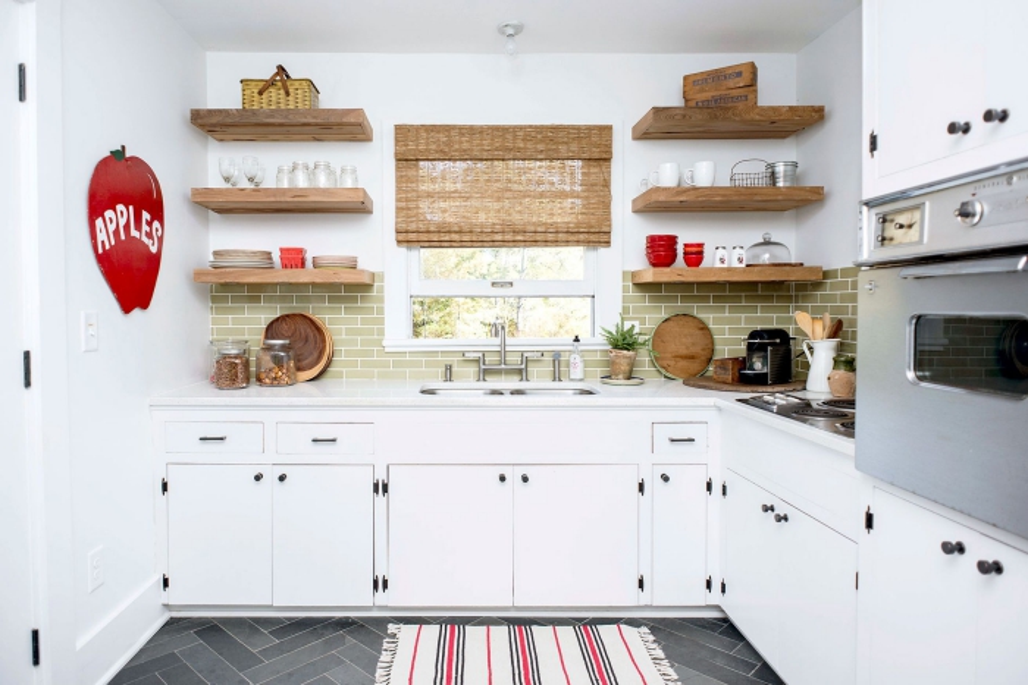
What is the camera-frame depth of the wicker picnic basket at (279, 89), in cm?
280.9
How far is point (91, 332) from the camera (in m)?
2.135
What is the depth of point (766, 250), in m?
2.895
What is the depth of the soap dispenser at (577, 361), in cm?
306.6
